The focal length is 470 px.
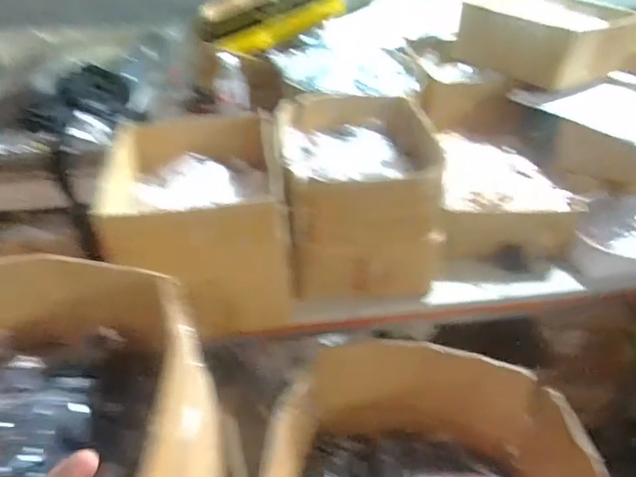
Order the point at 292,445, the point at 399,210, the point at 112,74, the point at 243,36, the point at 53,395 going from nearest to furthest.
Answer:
the point at 53,395 < the point at 399,210 < the point at 292,445 < the point at 243,36 < the point at 112,74

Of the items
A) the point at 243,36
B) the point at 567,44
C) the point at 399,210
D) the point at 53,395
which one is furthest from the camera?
the point at 243,36

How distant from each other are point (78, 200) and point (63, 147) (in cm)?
14.6

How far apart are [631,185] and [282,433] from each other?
2.806 ft

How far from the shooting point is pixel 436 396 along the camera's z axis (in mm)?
867

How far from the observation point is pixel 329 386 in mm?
931

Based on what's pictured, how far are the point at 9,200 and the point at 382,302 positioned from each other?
3.680 feet

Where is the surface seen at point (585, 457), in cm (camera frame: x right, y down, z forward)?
(35.3, 28.8, 59.9)

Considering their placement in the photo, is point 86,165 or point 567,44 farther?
point 86,165

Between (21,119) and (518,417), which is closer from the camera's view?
(518,417)

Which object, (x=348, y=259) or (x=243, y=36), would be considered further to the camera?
(x=243, y=36)

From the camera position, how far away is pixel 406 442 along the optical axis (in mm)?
870

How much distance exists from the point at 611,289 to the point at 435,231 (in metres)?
0.420

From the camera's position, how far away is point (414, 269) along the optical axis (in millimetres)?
790

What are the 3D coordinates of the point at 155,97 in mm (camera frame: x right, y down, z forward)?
(-486, -422, 1442)

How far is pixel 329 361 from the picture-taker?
0.941 metres

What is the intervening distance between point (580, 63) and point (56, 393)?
3.635 feet

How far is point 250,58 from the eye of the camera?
1.192m

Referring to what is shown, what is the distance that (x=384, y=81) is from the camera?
1019 millimetres

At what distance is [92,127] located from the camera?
133.2 cm

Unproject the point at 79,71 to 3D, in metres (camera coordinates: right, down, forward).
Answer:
(-0.646, -0.454, 1.317)

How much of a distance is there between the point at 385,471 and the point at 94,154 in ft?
3.650

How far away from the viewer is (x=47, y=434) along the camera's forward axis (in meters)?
0.513
